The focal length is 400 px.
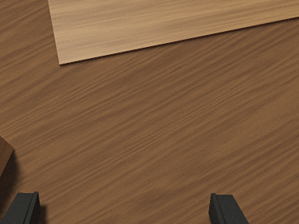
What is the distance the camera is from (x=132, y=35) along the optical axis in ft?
0.626

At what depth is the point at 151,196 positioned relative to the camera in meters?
0.169

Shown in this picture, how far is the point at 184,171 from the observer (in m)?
0.173

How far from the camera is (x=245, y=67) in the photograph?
19.1 centimetres

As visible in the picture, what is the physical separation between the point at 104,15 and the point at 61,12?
0.84 inches

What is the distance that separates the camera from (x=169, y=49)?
19.2 cm

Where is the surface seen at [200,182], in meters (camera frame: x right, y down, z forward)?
(0.022, 0.030, 0.172)

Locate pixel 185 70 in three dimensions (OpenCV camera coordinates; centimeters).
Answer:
(1.6, -1.9, 18.8)

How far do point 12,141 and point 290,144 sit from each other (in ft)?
0.402

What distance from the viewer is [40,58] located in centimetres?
18.7

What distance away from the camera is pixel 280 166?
176 millimetres

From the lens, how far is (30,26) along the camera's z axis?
19.2 cm

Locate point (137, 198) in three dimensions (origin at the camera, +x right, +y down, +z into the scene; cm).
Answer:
(-0.5, 3.7, 16.8)

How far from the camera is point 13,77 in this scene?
7.19 inches
